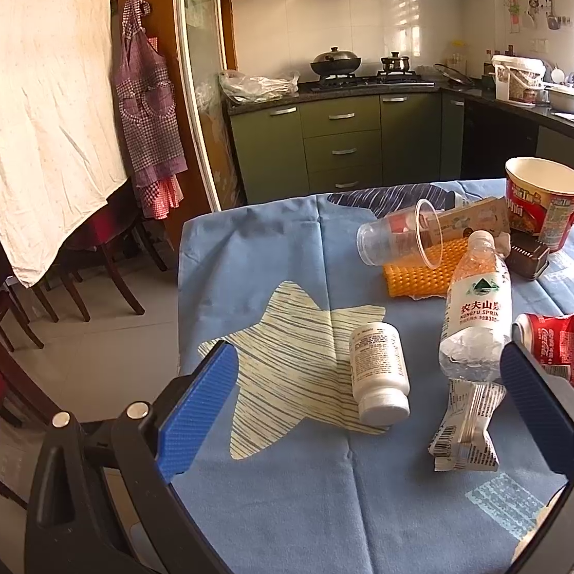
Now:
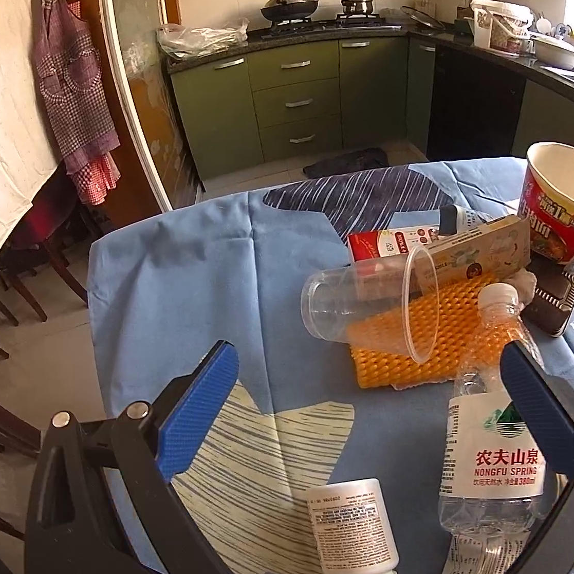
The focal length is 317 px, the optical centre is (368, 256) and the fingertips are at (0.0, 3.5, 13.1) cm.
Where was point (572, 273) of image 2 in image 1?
[544, 241]
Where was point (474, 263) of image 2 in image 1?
[467, 228]
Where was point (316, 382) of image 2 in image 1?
[361, 295]
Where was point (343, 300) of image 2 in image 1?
[384, 241]
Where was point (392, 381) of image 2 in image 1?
[411, 293]
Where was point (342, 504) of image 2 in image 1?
[374, 333]
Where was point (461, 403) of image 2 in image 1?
[453, 286]
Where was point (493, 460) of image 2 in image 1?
[471, 308]
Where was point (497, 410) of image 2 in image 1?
[474, 283]
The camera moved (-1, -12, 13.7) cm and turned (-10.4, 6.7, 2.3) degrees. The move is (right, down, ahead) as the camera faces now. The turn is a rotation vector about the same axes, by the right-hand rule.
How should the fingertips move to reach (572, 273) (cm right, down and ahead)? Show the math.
In image 1: (544, 241)
Lens distortion: noticeable, but triangulation still works here
With the camera's turn undone = (544, 241) rotated by (10.4, -6.7, -2.3) degrees = (500, 178)
Disparity in y = 178 - 273 = -95 px
Pixels from centre = 178 - 256 = -78 px
Depth = (focal length · move down - pixels from centre · move ahead) / disparity = (317 · (-12) - (-78) · 13.7) / (-95) = (-3804 - (-1068.6)) / (-95) = -2735.4 / (-95) = 28.8 cm
Right of the camera ≈ 21.9 cm
Down from the camera ≈ 1.8 cm
Offset = (right, down, depth) - fingertips = (21.9, 1.8, 28.8) - (0.0, 3.5, 13.1) = (21.9, -1.7, 15.7) cm
Between the fingers? no
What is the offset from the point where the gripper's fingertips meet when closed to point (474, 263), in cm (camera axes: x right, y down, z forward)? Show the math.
In image 1: (467, 228)
Lens distortion: small
With the camera's turn undone = (467, 228) rotated by (10.4, -6.7, -2.3) degrees = (428, 167)
Disparity in y = 167 - 263 = -96 px
Pixels from centre = 167 - 256 = -89 px
Depth = (focal length · move down - pixels from centre · move ahead) / disparity = (317 · (-12) - (-89) · 13.7) / (-96) = (-3804 - (-1219.3)) / (-96) = -2584.7 / (-96) = 26.9 cm
Right of the camera ≈ 9.3 cm
Down from the camera ≈ 0.6 cm
Offset = (right, down, depth) - fingertips = (9.3, 0.6, 26.9) - (0.0, 3.5, 13.1) = (9.3, -2.9, 13.8) cm
Between the fingers? no
